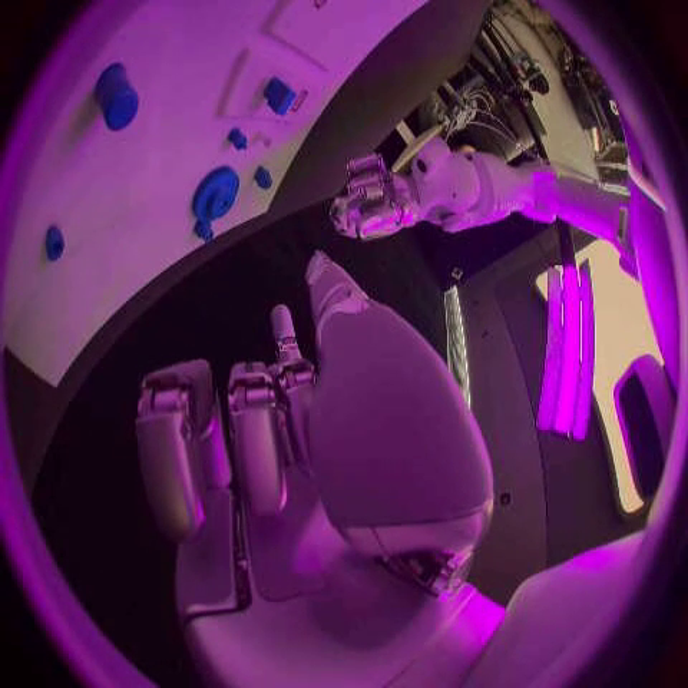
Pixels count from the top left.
Taking depth into account, the surface at (281, 175) and the surface at (237, 222) are 0.098 m apart.
Straight-line distance, the surface at (326, 141) to the surface at (232, 155): 0.207 m.
A string stretched from the surface at (231, 211) to the surface at (310, 198) would measure 0.324 m.
The scene depth at the surface at (310, 198) is 0.490 m.
